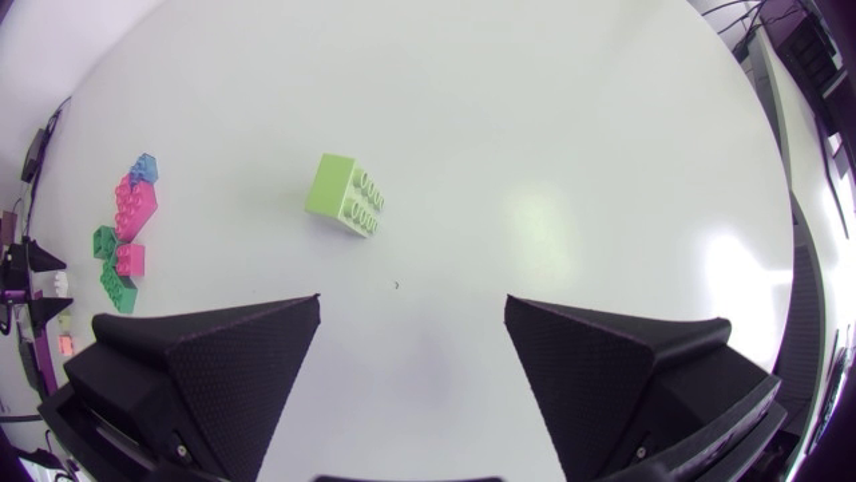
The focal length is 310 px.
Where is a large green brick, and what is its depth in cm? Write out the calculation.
Pixel: (345, 200)
Edges: (337, 221), (360, 167)
Size in the image = sqrt((360 - 337)^2 + (221 - 167)^2) = 59 px
Physical size: about 2.9 cm
Depth = focal length * physical size / size in the image = 310 * 2.9 / 59 = 15.2 cm
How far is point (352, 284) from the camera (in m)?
0.20
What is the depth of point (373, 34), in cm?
23.6
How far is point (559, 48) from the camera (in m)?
0.22
